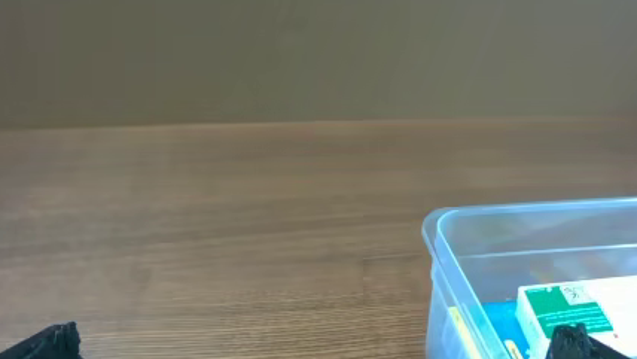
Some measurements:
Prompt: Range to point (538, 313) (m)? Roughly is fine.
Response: 0.26 metres or so.

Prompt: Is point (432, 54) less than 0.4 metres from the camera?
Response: no

